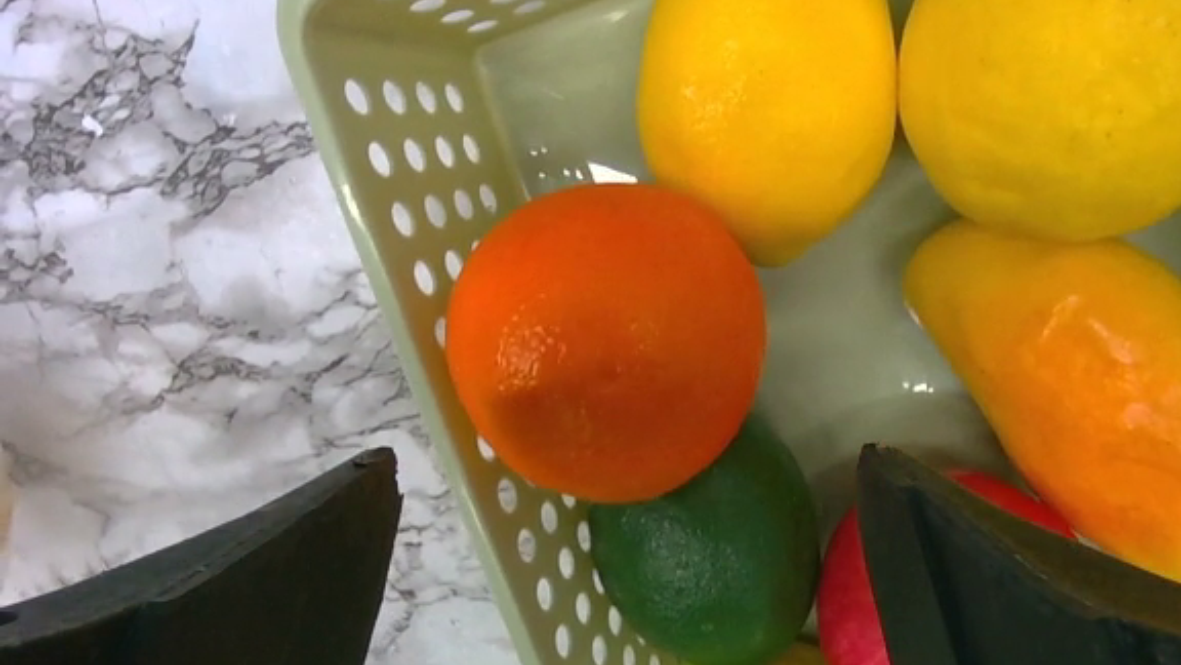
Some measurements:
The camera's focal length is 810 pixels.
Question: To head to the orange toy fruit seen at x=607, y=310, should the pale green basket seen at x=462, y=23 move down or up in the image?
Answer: down

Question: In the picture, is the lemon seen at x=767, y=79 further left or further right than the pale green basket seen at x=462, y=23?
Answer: right

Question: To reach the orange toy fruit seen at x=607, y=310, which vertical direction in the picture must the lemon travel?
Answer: down

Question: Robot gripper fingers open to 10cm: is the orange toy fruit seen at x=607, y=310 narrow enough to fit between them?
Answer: Yes.

